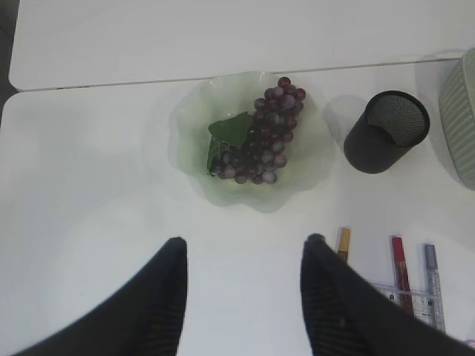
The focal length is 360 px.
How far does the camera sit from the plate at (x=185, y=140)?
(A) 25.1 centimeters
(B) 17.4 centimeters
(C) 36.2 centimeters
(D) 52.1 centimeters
D
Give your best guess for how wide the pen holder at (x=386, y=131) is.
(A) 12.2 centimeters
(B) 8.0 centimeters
B
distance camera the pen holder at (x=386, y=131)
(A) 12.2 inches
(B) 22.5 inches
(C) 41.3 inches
B
